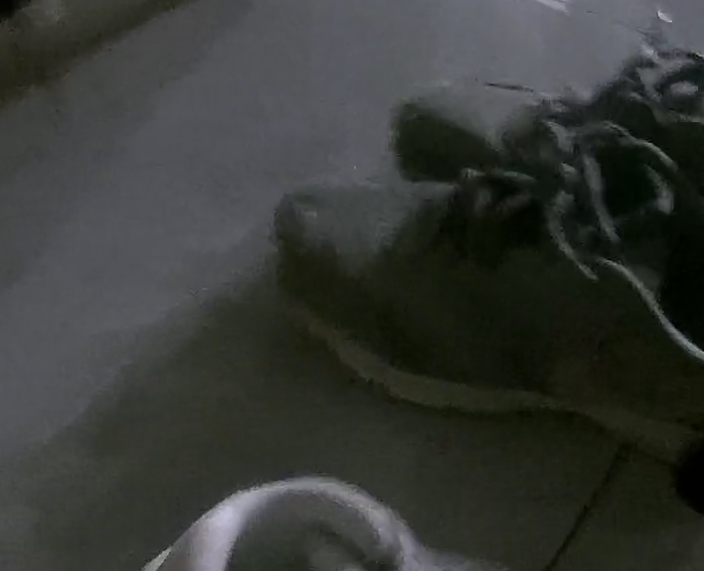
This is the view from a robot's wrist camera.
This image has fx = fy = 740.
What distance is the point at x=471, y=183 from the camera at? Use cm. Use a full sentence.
The point at x=471, y=183 sits 28.1 cm from the camera.
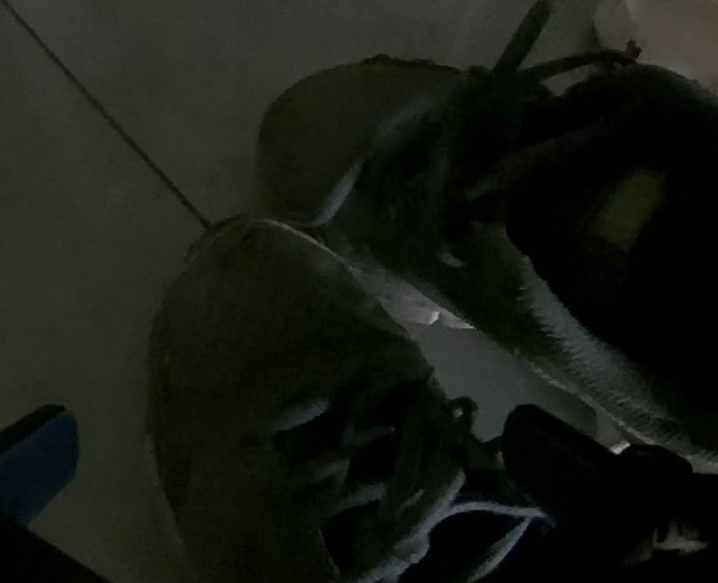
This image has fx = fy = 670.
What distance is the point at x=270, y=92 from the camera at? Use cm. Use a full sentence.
The point at x=270, y=92 sits 30.6 cm from the camera.
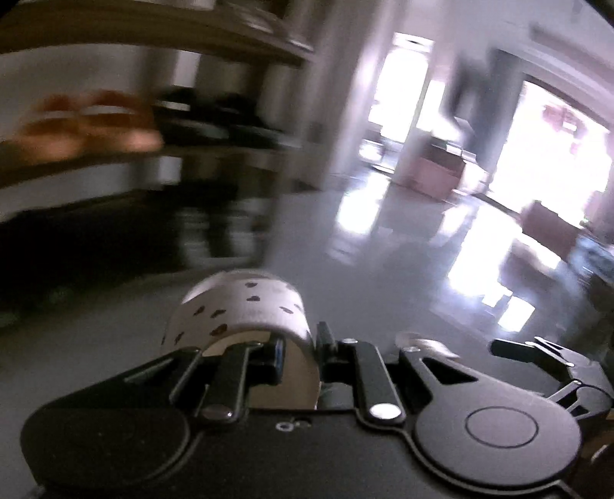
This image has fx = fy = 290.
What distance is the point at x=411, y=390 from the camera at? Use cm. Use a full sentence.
The point at x=411, y=390 sits 7.5 cm from the camera.
